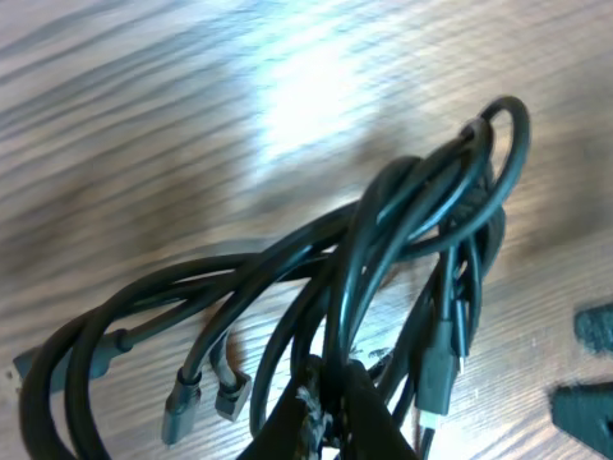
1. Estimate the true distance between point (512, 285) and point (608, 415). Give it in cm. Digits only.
9.3
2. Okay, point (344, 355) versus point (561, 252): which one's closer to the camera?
point (344, 355)
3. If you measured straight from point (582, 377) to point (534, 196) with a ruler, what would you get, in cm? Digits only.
12.2
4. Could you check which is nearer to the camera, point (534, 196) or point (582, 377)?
point (534, 196)
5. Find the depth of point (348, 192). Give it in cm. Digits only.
17.8
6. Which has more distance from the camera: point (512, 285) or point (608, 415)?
point (512, 285)
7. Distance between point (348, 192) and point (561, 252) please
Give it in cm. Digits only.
12.3
